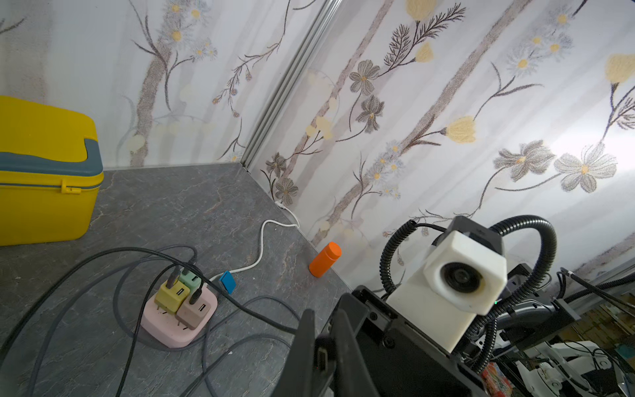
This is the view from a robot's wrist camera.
In camera coordinates, pixel [421, 213] has a depth of 72.3cm.
The pink power strip at [171, 333] lies at roughly 35.7cm from the camera.
Looking at pixel [572, 71] and pixel [146, 38], the camera sits closer to pixel [146, 38].
distance from pixel [184, 259] to the pink power strip at [171, 333] is roughly 16.3cm
The depth of pixel [184, 259] is 48.7cm.
The range from the camera to pixel [399, 321] is 14.7cm.
